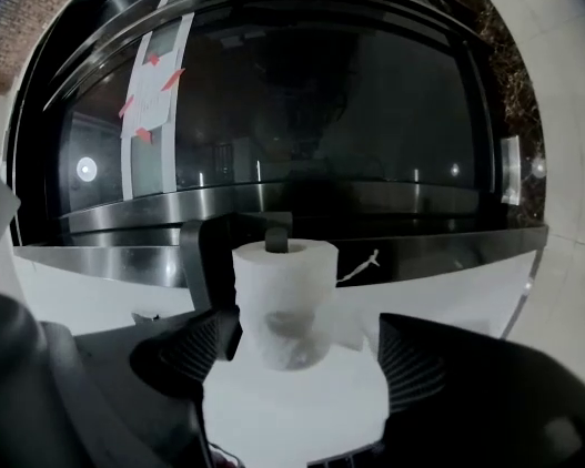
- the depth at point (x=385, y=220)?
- Around 45.7 cm.
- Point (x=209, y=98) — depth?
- Point (x=209, y=98) sits about 38.3 cm away.
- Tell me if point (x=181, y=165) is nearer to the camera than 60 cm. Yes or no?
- Yes
